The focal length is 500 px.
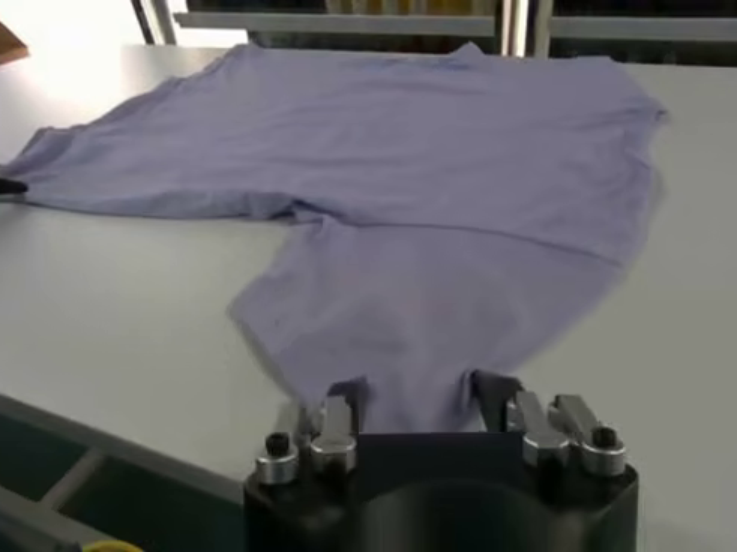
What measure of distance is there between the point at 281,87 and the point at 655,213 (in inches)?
17.70

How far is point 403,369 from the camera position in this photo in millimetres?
255

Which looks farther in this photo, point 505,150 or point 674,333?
point 505,150

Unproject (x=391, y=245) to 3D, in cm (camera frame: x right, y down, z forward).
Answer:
(1.6, -2.1, 34.1)

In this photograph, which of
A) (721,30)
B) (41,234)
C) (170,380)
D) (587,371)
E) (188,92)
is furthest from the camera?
(721,30)

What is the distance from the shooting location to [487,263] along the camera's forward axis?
314mm

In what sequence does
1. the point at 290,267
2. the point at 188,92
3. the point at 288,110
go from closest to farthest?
the point at 290,267, the point at 288,110, the point at 188,92

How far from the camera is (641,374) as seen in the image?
0.238m

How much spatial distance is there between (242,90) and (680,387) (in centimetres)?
57.0

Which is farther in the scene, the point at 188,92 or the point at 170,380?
the point at 188,92

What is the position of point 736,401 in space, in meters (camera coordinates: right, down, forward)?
(0.175, 0.060, 0.220)

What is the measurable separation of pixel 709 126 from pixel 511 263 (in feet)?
0.900

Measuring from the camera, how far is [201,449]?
0.241 meters

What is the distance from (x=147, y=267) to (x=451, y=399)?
0.236 m

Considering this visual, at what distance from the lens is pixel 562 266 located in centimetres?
30.7

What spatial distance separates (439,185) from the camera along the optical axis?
0.394 meters

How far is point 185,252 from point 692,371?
328mm

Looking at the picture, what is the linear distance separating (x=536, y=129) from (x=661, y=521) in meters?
0.357

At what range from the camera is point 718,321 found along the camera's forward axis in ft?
0.843

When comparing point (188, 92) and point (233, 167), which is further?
point (188, 92)

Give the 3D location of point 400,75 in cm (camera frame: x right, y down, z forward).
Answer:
(3.9, -24.2, 60.3)

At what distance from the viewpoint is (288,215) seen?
0.391 meters

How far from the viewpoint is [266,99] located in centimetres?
58.3
